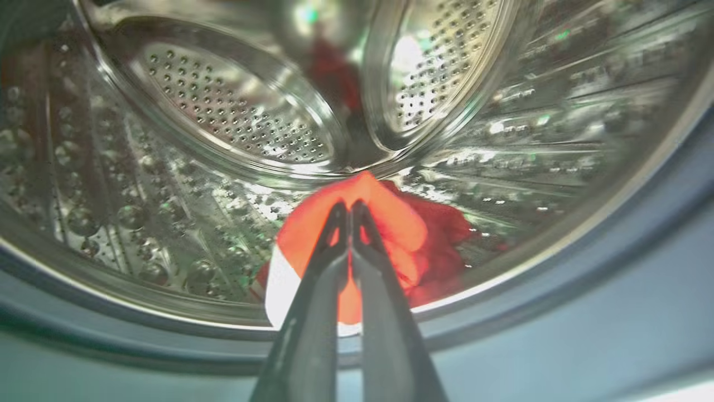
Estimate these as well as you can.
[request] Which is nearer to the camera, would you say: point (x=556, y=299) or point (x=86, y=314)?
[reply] point (x=86, y=314)
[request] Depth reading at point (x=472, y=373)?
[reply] approximately 195mm
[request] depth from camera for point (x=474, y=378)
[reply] approximately 192mm
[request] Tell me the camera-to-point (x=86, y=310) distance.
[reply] approximately 125mm
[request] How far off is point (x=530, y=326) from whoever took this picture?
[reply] approximately 192mm
